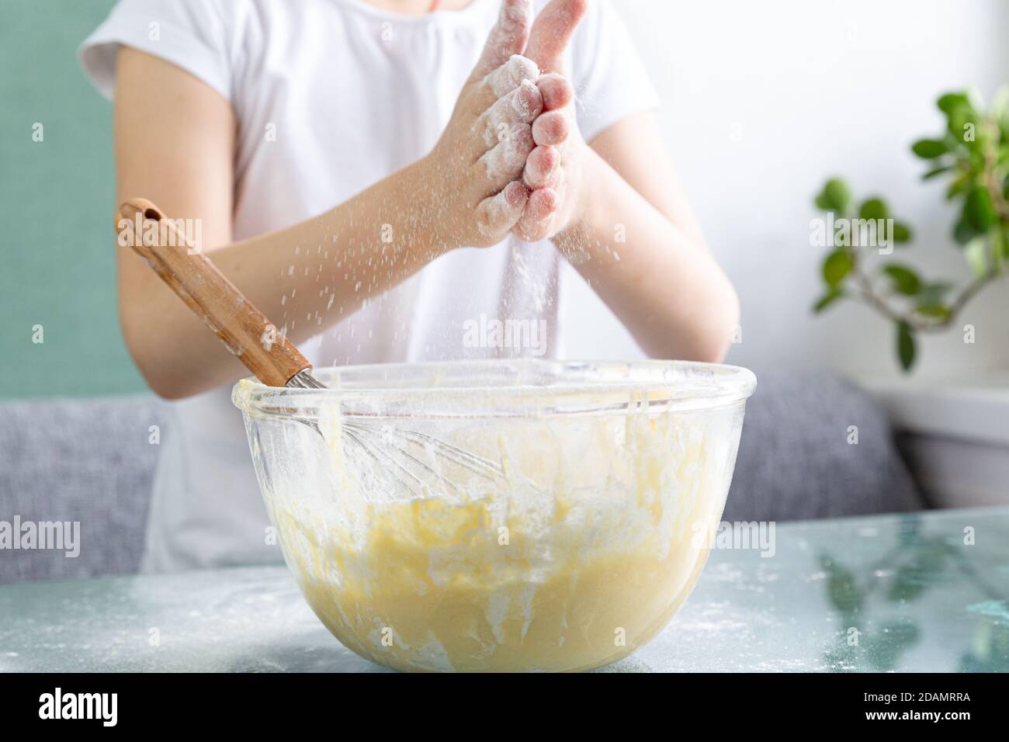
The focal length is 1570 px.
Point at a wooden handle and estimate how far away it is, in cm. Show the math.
Pixel: (209, 294)
Edges: (122, 205), (289, 379)
Apparent size = √((289 - 122)² + (379 - 205)²) = 241 px
Physical size ≈ 12.0 cm
Distance from the camera = focal length × physical size / apparent size = 1570 × 12.0 / 241 = 78.2 cm
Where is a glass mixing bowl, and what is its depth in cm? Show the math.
Pixel: (498, 502)
Edges: (268, 510), (725, 494)
Apparent size = √((725 - 268)² + (510 - 494)²) = 457 px
Physical size ≈ 21.2 cm
Distance from the camera = focal length × physical size / apparent size = 1570 × 21.2 / 457 = 72.8 cm
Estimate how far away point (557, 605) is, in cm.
72.5
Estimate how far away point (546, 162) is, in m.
0.793
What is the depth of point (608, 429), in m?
0.722
